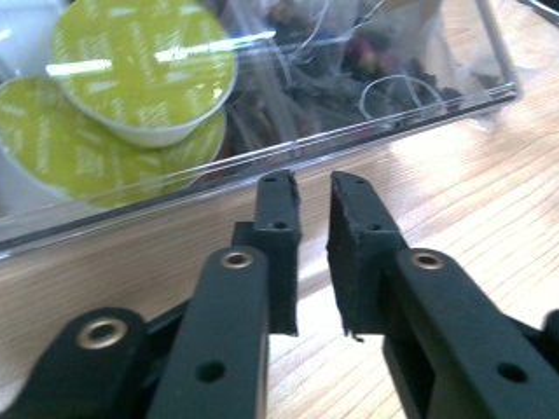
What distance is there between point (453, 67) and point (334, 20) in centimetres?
6.7

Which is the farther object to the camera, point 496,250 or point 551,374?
point 496,250

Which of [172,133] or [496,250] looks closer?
[172,133]

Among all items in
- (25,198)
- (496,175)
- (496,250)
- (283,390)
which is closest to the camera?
(25,198)

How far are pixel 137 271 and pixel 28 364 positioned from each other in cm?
5.2

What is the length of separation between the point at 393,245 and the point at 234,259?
34mm

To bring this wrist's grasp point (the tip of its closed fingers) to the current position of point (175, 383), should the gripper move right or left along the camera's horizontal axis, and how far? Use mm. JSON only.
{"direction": "left", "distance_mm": 25}

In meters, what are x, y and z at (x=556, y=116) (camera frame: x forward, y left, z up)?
(0.329, -0.245, 0.083)

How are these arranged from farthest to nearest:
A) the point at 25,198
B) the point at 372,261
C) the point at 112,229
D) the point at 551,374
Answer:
the point at 112,229
the point at 25,198
the point at 372,261
the point at 551,374

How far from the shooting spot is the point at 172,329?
6.5 centimetres

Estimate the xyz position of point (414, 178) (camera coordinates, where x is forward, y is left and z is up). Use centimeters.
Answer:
(24.5, -8.8, 2.0)

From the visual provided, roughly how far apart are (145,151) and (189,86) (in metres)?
0.026

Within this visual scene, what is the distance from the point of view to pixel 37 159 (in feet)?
0.335

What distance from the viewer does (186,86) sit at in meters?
0.116

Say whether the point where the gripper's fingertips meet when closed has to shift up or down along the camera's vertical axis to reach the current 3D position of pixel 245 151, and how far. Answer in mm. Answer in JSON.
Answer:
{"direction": "up", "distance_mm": 25}

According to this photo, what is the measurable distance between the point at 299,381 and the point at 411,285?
0.367 feet

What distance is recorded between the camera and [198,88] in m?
0.117

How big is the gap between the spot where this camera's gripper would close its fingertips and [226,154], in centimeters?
4.7

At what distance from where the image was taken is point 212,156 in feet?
0.440

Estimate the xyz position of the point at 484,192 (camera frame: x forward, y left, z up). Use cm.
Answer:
(25.1, -13.8, 1.1)

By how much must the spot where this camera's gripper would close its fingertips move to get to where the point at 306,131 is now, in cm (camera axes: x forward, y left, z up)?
(5.3, 0.0, 3.6)

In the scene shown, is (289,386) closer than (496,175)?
Yes

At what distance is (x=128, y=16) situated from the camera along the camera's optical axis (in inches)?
4.61

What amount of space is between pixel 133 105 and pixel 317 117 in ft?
0.284

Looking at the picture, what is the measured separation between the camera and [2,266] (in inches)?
6.42

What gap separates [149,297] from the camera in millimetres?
168

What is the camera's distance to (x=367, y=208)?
0.091 m
